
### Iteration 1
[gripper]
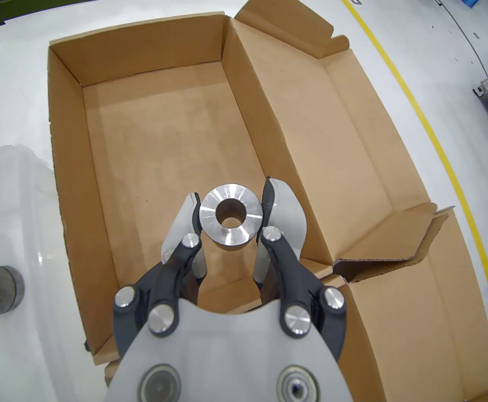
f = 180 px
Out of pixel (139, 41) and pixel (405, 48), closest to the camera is pixel (139, 41).
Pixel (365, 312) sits 161 mm from the camera.

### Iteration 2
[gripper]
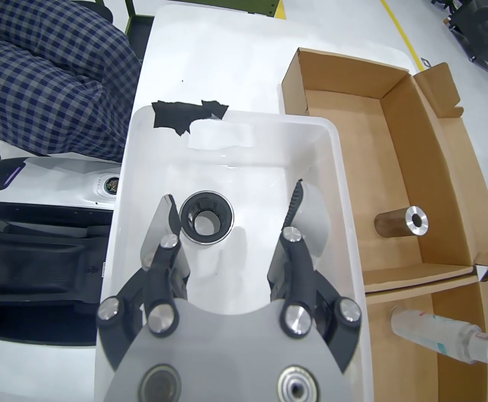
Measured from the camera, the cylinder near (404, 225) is 223 mm away.
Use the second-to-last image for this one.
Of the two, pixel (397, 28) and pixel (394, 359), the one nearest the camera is pixel (394, 359).
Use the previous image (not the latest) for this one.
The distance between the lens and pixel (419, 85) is 1326 mm.
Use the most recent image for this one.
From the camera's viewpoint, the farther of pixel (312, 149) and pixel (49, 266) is pixel (49, 266).
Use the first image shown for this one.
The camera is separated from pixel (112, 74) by 237 mm.
